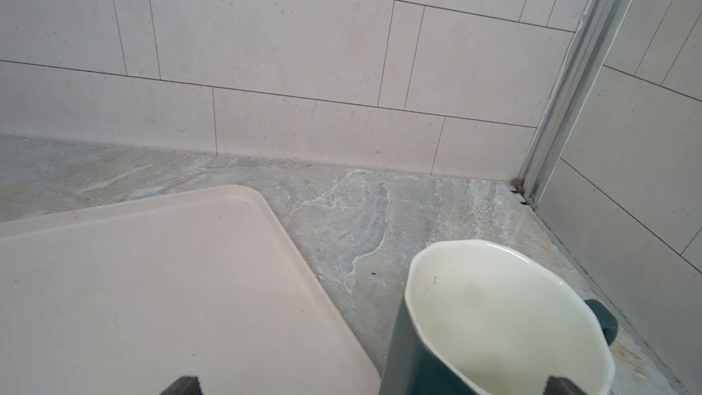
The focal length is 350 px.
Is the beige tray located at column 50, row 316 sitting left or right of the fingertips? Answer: left
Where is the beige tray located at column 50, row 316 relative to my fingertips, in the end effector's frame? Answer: 22.2 cm left, 8.9 cm down, 11.5 cm forward
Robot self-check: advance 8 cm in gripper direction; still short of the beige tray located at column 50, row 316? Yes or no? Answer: yes
